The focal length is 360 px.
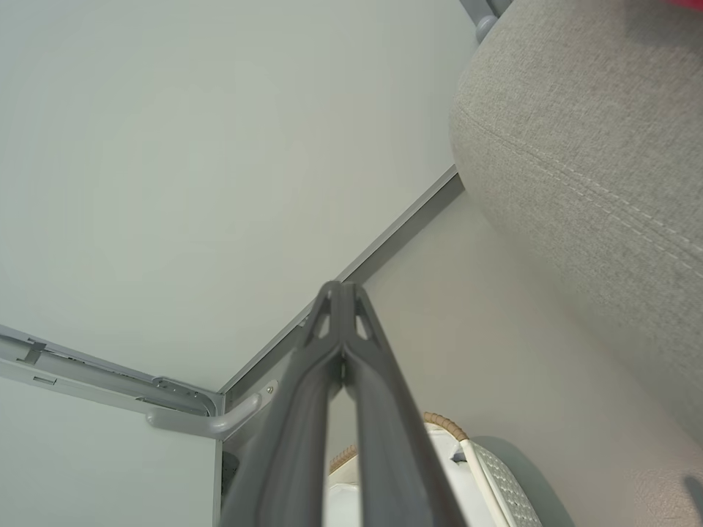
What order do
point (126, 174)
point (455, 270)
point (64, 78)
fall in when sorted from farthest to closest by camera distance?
point (455, 270) → point (126, 174) → point (64, 78)

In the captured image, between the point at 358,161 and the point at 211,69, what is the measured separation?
0.881 ft

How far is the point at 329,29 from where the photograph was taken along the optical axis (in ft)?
1.64

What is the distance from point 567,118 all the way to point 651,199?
73 millimetres

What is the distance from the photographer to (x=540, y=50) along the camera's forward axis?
248mm

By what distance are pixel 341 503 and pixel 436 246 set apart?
1.524 feet

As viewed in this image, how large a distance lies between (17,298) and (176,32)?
0.56 m

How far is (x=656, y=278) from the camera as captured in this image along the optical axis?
17.3 cm

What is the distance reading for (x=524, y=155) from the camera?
0.25 m

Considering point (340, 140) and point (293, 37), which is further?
point (340, 140)

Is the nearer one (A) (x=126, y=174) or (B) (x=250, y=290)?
(A) (x=126, y=174)

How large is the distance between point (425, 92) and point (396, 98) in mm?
48

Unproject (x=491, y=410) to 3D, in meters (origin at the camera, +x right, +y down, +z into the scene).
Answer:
(0.190, 0.200, 0.498)

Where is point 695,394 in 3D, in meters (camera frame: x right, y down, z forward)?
(0.165, 0.063, 0.176)

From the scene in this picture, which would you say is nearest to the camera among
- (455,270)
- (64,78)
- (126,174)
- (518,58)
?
(518,58)

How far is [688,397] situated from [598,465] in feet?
0.91

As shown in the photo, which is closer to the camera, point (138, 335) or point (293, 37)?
point (293, 37)

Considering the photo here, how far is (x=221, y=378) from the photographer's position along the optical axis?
0.87 metres

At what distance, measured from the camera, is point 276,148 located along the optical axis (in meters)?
0.58

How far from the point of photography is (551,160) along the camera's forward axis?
22.6 cm

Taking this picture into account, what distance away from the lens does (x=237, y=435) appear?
836 mm

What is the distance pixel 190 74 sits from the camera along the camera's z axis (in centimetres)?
48.6

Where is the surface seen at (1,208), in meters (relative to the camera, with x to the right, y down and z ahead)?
(-0.546, -0.086, 0.512)
